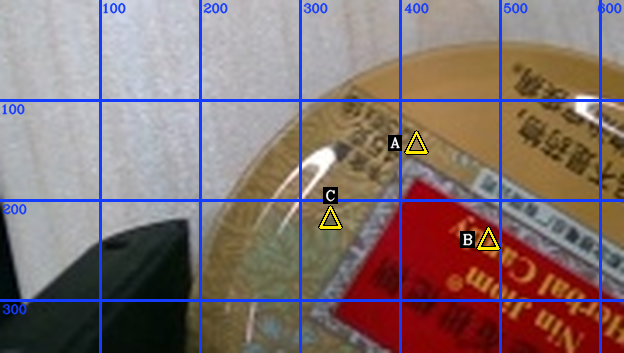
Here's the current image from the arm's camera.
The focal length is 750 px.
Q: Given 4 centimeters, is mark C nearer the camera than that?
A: No.
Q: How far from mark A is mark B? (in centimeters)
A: 1.3
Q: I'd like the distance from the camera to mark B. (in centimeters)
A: 8.0
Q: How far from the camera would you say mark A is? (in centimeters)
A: 8.2
